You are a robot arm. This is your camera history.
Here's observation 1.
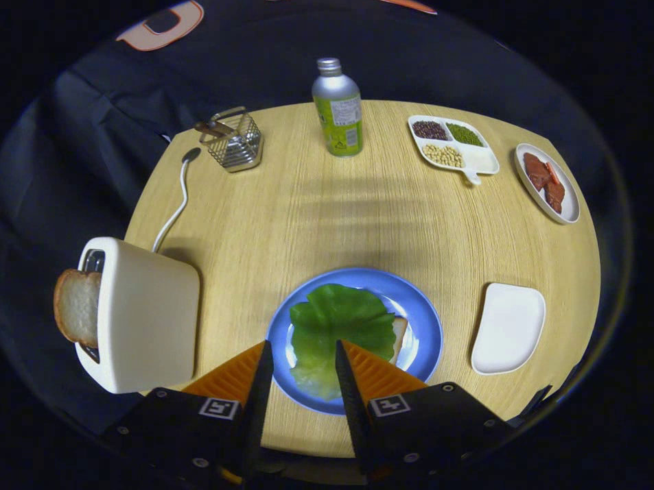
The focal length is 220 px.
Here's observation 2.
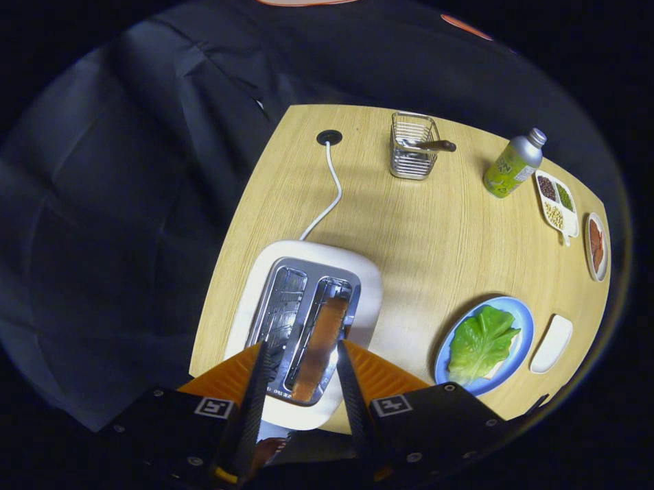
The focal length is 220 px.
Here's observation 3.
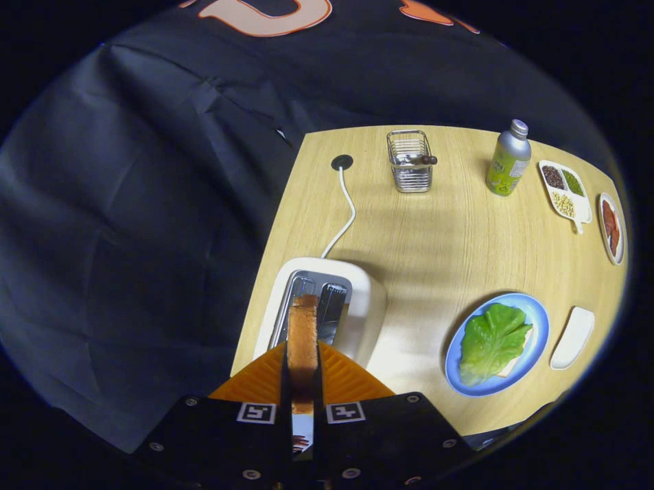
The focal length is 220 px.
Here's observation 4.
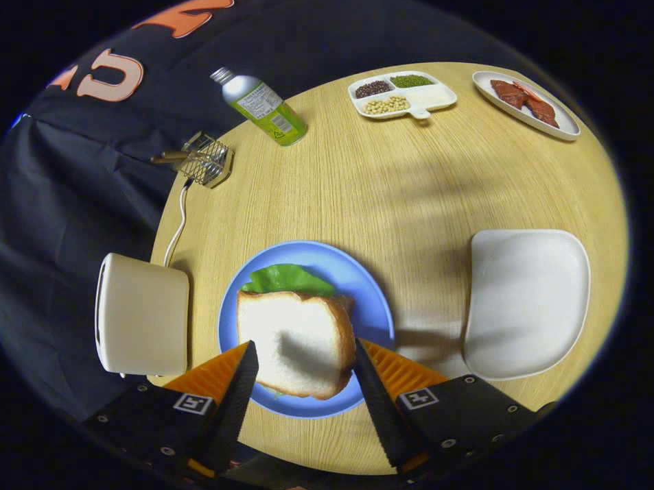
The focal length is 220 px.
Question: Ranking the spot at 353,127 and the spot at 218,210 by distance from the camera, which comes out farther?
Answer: The more distant is the spot at 218,210.

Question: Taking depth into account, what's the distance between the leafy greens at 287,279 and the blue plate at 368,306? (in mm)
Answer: roughly 85mm

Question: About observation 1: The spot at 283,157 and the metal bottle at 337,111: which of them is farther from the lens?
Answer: Looks like the spot at 283,157.

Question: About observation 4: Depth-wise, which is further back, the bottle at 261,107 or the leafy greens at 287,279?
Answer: The bottle, it's more distant.

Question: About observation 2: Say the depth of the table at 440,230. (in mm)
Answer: Roughly 352mm.

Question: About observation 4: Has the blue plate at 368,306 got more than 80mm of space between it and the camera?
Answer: Yes.

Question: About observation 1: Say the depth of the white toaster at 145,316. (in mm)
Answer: Approximately 183mm.

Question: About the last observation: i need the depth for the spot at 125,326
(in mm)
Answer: About 201mm.

